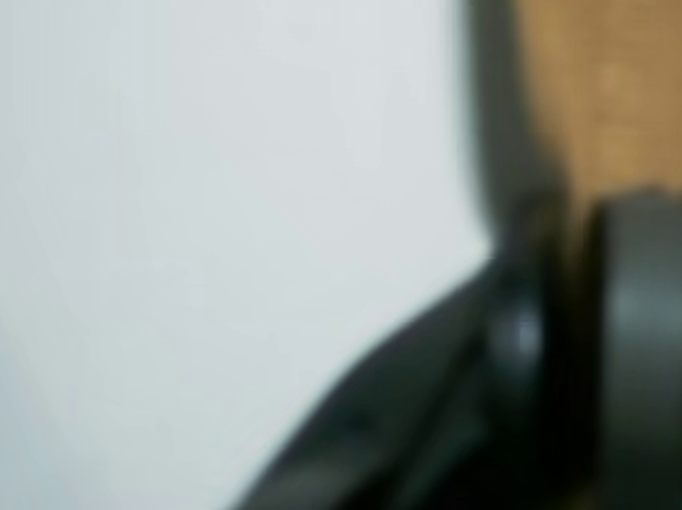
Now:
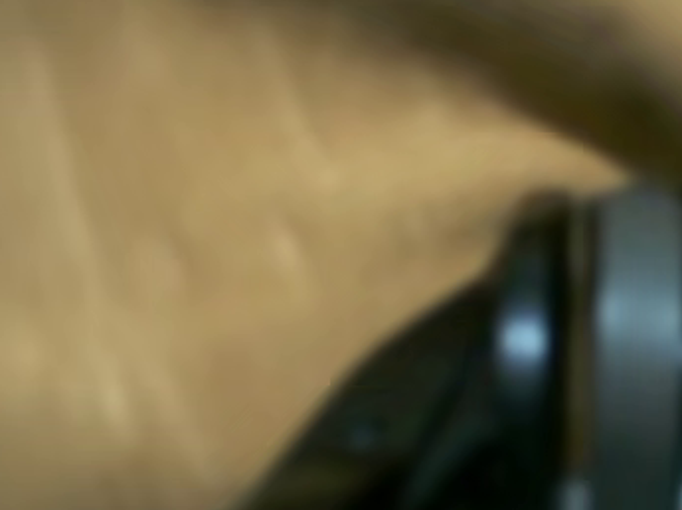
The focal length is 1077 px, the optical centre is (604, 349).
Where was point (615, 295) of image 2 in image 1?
moved
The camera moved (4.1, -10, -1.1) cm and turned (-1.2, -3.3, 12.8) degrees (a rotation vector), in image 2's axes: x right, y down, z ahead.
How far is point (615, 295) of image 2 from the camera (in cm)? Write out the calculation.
In image 1: it moved, so can't triangulate
Estimated depth ~ 9.7 cm
